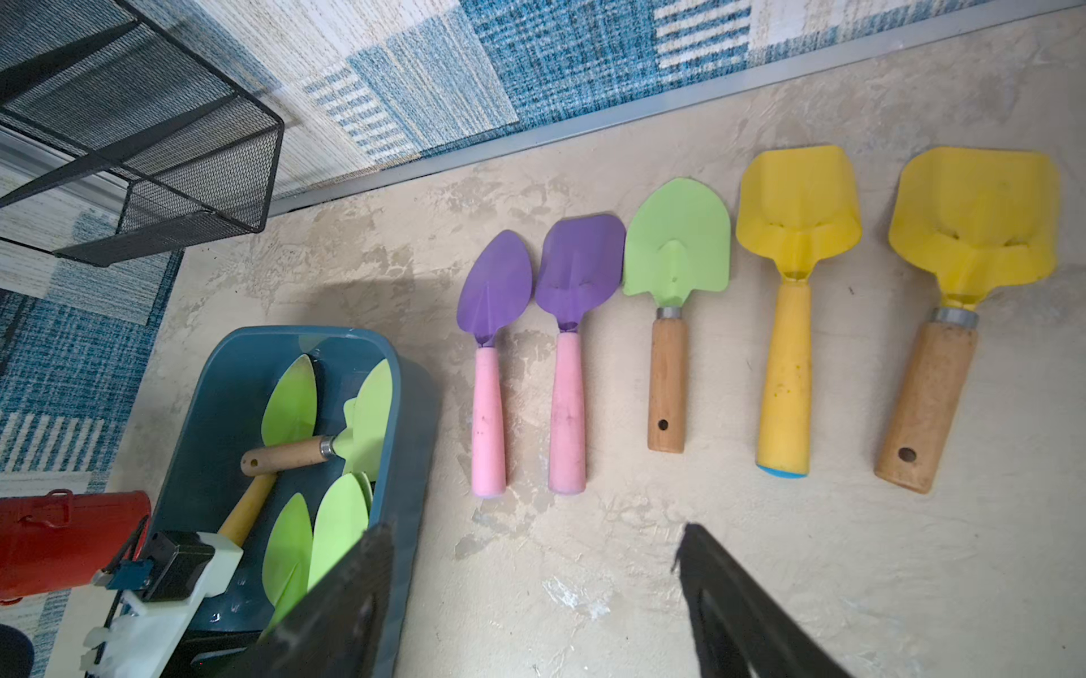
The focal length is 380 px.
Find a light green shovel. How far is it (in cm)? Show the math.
Position in the image: (680, 227)
Edges: (668, 451), (680, 178)
Size in pixels = √((680 − 668)² + (451 − 178)²) = 273 px
Real size ≈ 19.2 cm
Depth = focal length × real size ÷ size in pixels = 380 × 19.2 ÷ 273 = 26.7 cm
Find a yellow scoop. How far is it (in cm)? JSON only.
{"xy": [797, 227], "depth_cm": 22.7}
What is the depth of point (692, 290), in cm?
25.7
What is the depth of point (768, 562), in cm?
21.5
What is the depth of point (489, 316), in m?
0.30
